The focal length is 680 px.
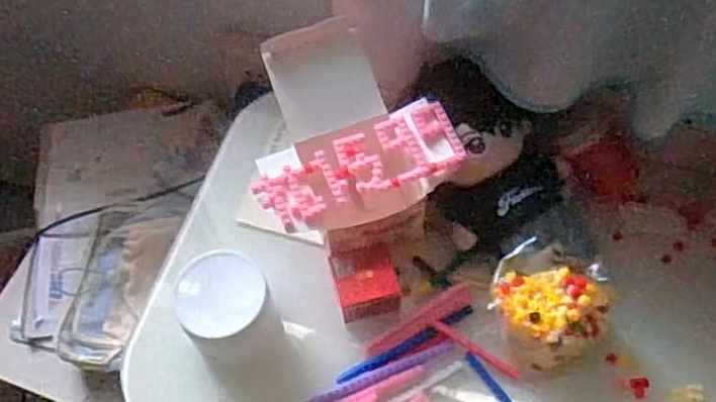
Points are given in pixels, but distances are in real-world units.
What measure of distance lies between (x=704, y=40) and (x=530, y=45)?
129mm

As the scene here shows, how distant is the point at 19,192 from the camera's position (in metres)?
0.897

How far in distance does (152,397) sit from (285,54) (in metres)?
0.326

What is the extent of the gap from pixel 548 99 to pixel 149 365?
1.372 ft

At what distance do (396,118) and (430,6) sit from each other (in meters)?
0.103

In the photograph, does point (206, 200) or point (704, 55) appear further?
point (206, 200)

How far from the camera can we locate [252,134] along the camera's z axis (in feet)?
2.350

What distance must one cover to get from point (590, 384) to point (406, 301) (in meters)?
0.171

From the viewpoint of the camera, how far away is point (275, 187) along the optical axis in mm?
570

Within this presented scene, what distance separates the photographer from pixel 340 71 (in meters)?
0.611

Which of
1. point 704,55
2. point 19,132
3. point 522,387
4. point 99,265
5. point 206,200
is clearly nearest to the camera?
point 704,55

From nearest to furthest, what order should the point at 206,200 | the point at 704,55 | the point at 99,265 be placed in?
the point at 704,55 → the point at 206,200 → the point at 99,265

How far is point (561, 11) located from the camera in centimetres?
53.0

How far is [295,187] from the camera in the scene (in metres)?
0.571

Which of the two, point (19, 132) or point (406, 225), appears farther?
point (19, 132)

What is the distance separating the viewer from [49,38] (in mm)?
912

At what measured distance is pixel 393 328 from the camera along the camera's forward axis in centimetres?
60.0

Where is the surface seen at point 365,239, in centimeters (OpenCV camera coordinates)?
(0.7, 3.4, 59.9)

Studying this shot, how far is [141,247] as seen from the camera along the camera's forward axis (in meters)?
0.805

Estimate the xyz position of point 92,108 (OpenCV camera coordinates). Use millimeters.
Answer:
(-366, -127, 935)

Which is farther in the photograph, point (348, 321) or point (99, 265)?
point (99, 265)

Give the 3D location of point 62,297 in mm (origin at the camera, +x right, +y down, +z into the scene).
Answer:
(-348, 114, 798)

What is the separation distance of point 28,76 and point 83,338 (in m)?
0.382
